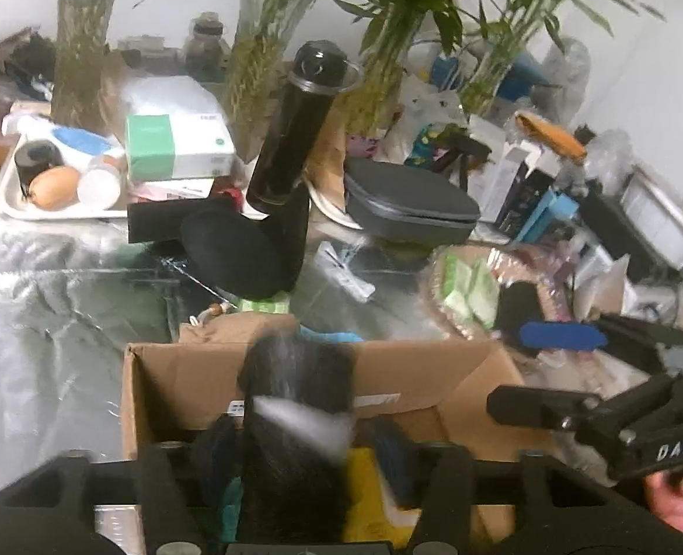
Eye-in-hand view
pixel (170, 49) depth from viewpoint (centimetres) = 88
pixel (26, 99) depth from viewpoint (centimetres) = 59
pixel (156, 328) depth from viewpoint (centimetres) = 40
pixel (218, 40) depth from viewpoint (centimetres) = 85
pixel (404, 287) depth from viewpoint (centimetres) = 61
